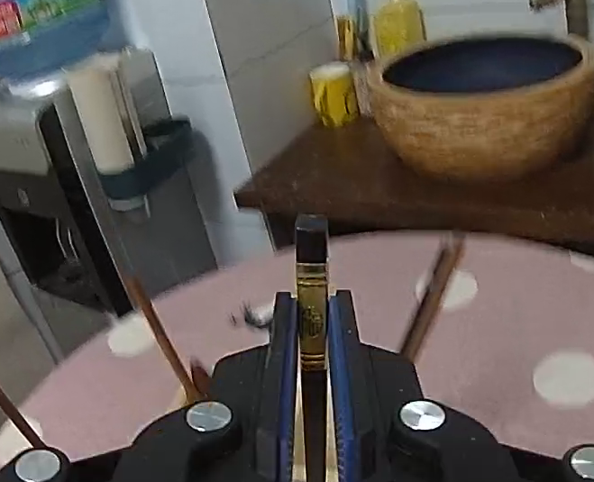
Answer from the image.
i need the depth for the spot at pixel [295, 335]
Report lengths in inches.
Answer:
Around 4.3 in.
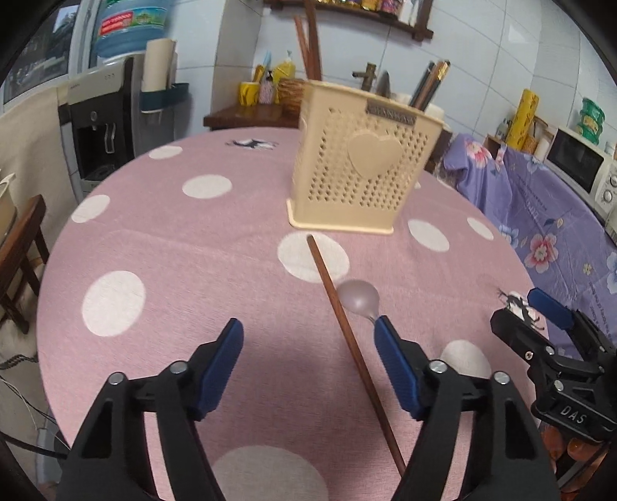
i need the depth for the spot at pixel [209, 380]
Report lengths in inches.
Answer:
Around 2.7 in.
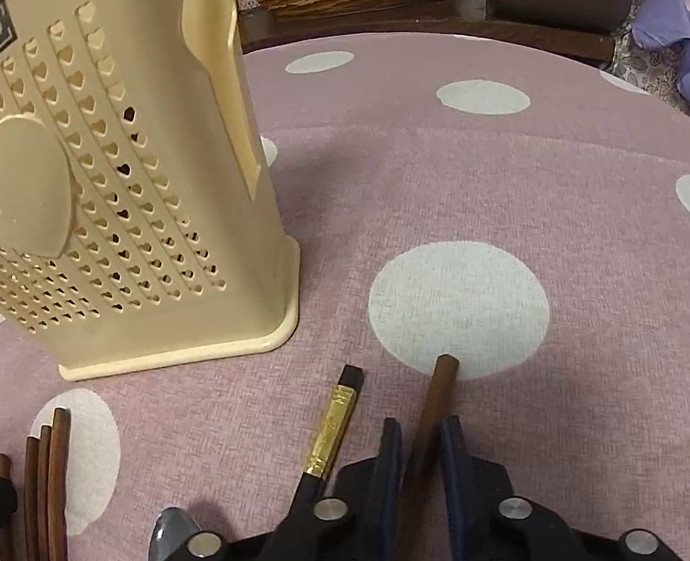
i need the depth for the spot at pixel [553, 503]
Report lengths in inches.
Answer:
Around 3.9 in.
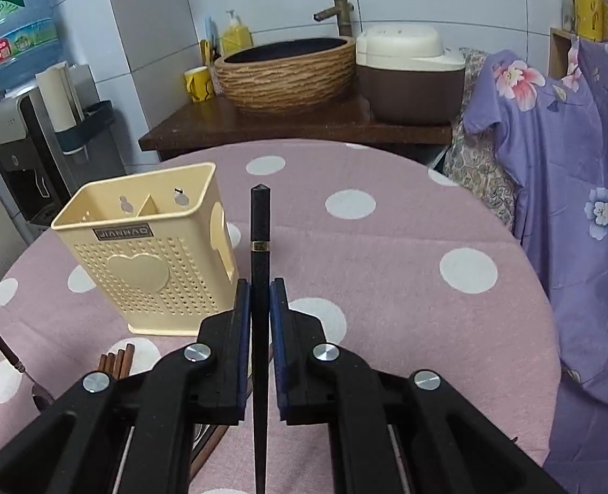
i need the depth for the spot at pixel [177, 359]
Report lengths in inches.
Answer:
Around 2.9 in.
